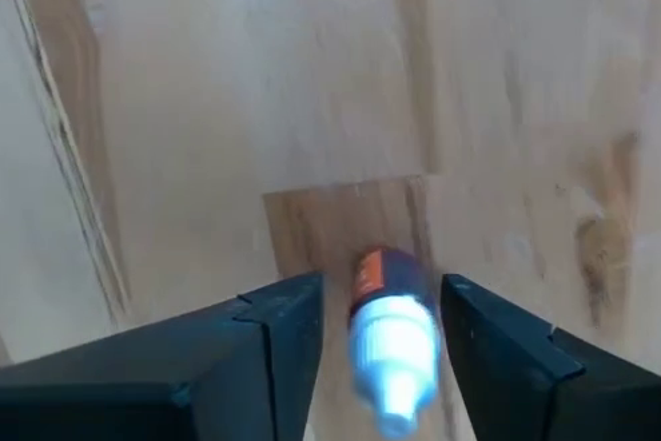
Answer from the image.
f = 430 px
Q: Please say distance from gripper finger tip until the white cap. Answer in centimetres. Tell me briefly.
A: The white cap lies roughly 3.0 centimeters from the fingertips.
